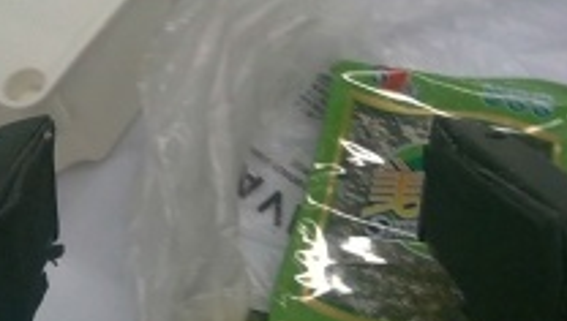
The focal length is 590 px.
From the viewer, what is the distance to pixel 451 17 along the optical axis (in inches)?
12.31

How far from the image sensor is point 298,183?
0.267 metres

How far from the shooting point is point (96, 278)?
24.9 centimetres

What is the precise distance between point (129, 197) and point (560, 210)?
21.8cm

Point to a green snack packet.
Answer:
(415,205)

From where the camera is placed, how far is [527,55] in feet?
0.998

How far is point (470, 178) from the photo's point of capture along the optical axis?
0.089m

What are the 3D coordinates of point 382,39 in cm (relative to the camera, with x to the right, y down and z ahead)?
(4.8, -6.0, 30.1)

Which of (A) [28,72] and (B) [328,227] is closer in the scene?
(A) [28,72]

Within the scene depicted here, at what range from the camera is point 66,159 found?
0.847 feet

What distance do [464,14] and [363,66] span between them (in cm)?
8.1

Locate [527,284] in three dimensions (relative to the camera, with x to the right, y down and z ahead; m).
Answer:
(0.029, 0.015, 0.079)

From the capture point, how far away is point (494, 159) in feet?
0.289

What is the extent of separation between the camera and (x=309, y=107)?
0.929 ft

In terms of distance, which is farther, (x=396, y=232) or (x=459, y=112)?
(x=459, y=112)

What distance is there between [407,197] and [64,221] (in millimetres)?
149

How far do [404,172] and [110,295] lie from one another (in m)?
0.131
